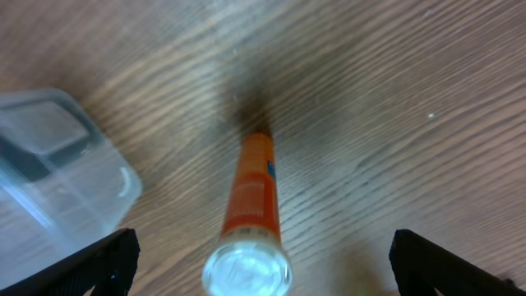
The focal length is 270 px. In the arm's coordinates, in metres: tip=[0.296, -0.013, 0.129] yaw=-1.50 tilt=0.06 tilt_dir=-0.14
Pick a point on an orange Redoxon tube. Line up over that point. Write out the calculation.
Orange Redoxon tube: at (247, 265)
Where the gripper would land: (259, 147)
Error right in the picture: about -0.005 m
Error up in the picture: about -0.013 m
Picture right, in the arm's axes = (cos(yaw), sin(yaw)) = (cos(-1.50), sin(-1.50)) = (0.071, -0.997)
Picture up, in the arm's axes = (-sin(yaw), cos(yaw)) = (0.997, 0.071)
Move = error right * picture right + error up * picture up = -0.005 * (0.071, -0.997) + (-0.013) * (0.997, 0.071) = (-0.013, 0.004) m
Goal = tip + move = (0.296, -0.013) + (-0.013, 0.004) = (0.283, -0.009) m
Distance to move = sqrt((-0.013)^2 + 0.004^2) = 0.014 m
Already lined up (within 0.02 m)? 0.014 < 0.02, so yes
